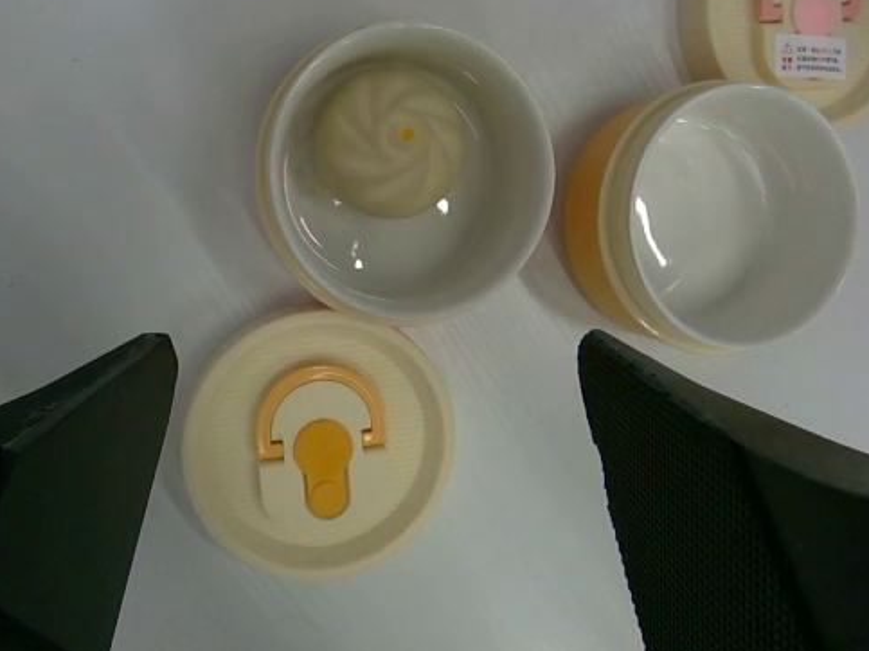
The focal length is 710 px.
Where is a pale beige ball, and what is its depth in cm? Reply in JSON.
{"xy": [389, 144], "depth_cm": 25.7}
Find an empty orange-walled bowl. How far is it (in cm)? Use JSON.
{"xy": [600, 250], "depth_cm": 28.9}
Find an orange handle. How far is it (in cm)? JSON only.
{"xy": [267, 418], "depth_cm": 28.8}
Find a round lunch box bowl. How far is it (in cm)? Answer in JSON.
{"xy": [501, 214], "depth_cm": 28.6}
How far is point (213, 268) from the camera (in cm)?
29.6
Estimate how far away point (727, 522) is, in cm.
8.5
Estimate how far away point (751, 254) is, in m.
0.331
